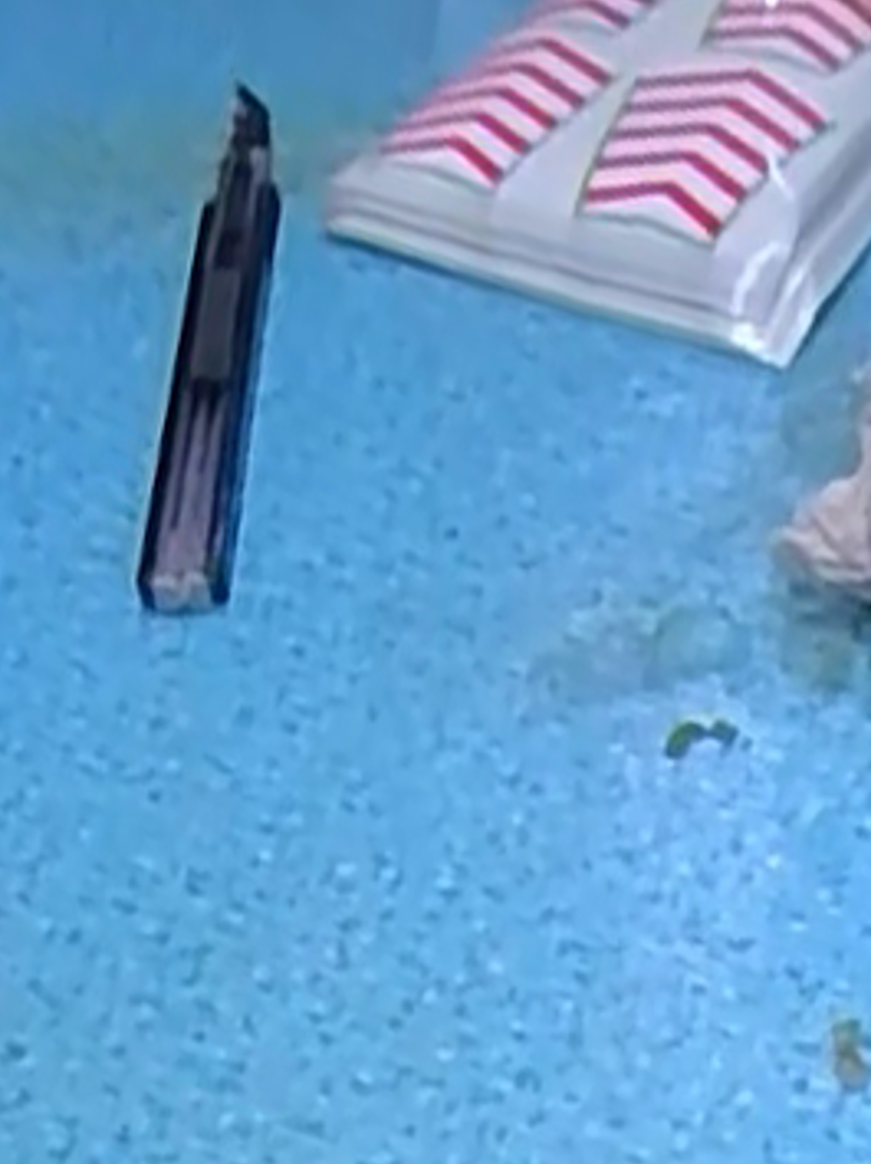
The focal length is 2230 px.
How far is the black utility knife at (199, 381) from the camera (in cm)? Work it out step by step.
Edge pixels: (252, 89), (178, 616)
Actual span parallel to the image plane ~ 10.3 cm
Span in the image = sqrt((252 - 178)**2 + (616 - 89)**2) = 532 px
Distance from the camera = focal length * actual span / span in the image = 2230 * 10.3 / 532 = 43.2 cm
